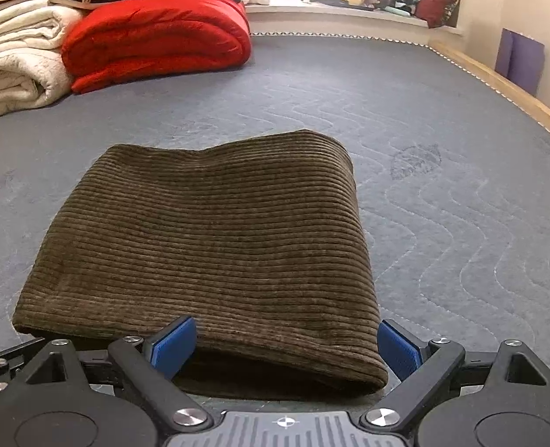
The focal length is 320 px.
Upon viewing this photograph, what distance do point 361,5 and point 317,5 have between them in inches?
9.91

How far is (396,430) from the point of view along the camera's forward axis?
0.168 ft

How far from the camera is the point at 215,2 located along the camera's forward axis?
0.832 m

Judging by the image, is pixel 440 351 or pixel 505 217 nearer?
pixel 440 351

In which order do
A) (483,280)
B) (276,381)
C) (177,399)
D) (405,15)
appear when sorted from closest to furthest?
1. (177,399)
2. (276,381)
3. (483,280)
4. (405,15)

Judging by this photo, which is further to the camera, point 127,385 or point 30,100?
point 30,100

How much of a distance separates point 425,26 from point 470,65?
42.6 cm

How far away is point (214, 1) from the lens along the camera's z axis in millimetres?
836

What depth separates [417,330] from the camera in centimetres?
25.5

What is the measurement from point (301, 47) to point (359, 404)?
1.229 metres

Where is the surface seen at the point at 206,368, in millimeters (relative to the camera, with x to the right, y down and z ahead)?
(-54, 113, 238)

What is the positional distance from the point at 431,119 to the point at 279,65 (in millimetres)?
514

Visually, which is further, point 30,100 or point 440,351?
point 30,100

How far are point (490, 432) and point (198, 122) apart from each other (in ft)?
2.126

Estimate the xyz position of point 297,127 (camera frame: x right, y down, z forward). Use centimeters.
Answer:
(4.1, -17.3, 57.8)

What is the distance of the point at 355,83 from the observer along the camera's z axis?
79.1 centimetres

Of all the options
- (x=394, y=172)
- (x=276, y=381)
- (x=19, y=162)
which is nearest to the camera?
(x=276, y=381)

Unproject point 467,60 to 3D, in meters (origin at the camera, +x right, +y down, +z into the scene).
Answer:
(0.780, -0.685, 1.069)

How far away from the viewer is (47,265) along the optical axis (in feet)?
0.770

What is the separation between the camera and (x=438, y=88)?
81.4 centimetres

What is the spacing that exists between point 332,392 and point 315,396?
1.3 cm

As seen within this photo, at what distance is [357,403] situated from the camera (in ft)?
0.686

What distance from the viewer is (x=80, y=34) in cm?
75.6
